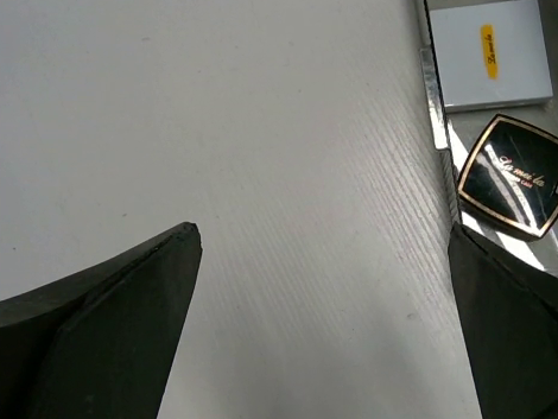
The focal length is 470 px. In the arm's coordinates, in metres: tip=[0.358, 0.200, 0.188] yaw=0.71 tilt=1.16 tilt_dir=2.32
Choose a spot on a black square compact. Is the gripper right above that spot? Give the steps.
Black square compact: pixel (511, 176)
Going straight down, the gripper lands at: (356, 277)
Offset right in the picture ≈ 0.100 m
Offset up in the picture ≈ 0.061 m
Picture right, in the arm's axes = (cos(yaw), sin(yaw)) = (cos(0.71), sin(0.71)) = (0.758, 0.652)
Picture up, in the arm's axes = (-sin(yaw), cos(yaw)) = (-0.652, 0.758)
Move = offset right × picture right + offset up × picture up = 0.100 × (0.758, 0.652) + 0.061 × (-0.652, 0.758) = (0.036, 0.111) m
Goal = tip + move = (0.358, 0.200) + (0.036, 0.111) = (0.394, 0.311) m
Length of the move = √(0.036² + 0.111²) = 0.117 m
Lined up (within 0.02 m)? 0.117 ≥ 0.02, so no
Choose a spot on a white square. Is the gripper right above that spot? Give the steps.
White square: pixel (524, 81)
Going straight down, the gripper lands at: (356, 277)
Offset right in the picture ≈ 0.115 m
Offset up in the picture ≈ 0.128 m
Picture right, in the arm's axes = (cos(yaw), sin(yaw)) = (cos(0.71), sin(0.71)) = (0.758, 0.652)
Picture up, in the arm's axes = (-sin(yaw), cos(yaw)) = (-0.652, 0.758)
Move = offset right × picture right + offset up × picture up = 0.115 × (0.758, 0.652) + 0.128 × (-0.652, 0.758) = (0.004, 0.172) m
Goal = tip + move = (0.358, 0.200) + (0.004, 0.172) = (0.362, 0.372) m
Length of the move = √(0.004² + 0.172²) = 0.172 m
Lined up (within 0.02 m)? 0.172 ≥ 0.02, so no
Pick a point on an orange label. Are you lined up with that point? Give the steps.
Orange label: pixel (487, 31)
Going straight down, the gripper lands at: (356, 277)
Offset right in the picture ≈ 0.094 m
Offset up in the picture ≈ 0.166 m
Picture right, in the arm's axes = (cos(yaw), sin(yaw)) = (cos(0.71), sin(0.71)) = (0.758, 0.652)
Picture up, in the arm's axes = (-sin(yaw), cos(yaw)) = (-0.652, 0.758)
Move = offset right × picture right + offset up × picture up = 0.094 × (0.758, 0.652) + 0.166 × (-0.652, 0.758) = (-0.037, 0.187) m
Goal = tip + move = (0.358, 0.200) + (-0.037, 0.187) = (0.321, 0.387) m
Length of the move = √((-0.037)² + 0.187²) = 0.191 m
Lined up (within 0.02 m)? 0.191 ≥ 0.02, so no
